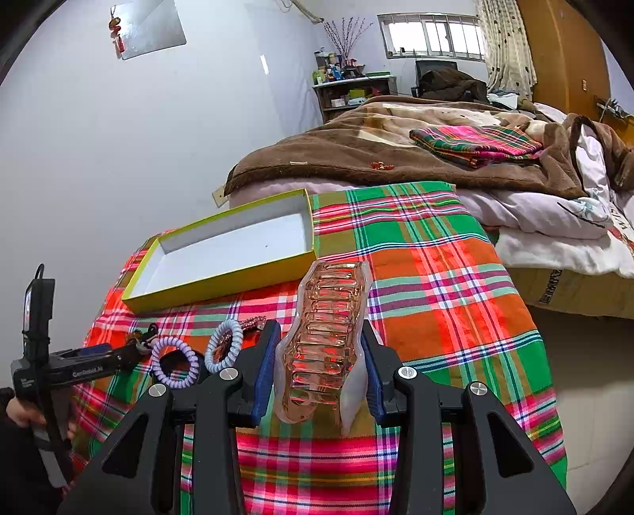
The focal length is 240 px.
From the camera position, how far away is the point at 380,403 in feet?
0.213

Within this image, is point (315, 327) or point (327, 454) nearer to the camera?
point (315, 327)

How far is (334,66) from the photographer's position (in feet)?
5.497

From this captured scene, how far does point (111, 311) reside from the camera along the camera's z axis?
0.292 m

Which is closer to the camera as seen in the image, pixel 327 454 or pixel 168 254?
pixel 327 454

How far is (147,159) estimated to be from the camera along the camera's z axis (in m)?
0.790

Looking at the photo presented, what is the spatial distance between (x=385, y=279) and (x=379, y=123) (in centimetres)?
71.9

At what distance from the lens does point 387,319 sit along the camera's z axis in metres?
0.192

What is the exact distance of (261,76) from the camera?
1.256 metres

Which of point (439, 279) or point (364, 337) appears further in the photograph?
point (439, 279)

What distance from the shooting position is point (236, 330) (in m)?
0.191

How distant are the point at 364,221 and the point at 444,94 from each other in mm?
2059

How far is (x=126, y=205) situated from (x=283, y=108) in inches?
52.44

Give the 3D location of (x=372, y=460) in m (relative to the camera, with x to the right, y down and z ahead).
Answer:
(0.036, 0.124, 0.116)

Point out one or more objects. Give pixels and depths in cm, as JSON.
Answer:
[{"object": "folded plaid cloth", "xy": [476, 145], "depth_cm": 42.7}, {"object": "brown blanket", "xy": [357, 151], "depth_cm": 54.3}]

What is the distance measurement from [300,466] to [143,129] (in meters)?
1.187

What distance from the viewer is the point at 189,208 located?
1050mm

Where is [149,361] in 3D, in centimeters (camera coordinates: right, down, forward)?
(-18.7, 10.8, 21.3)
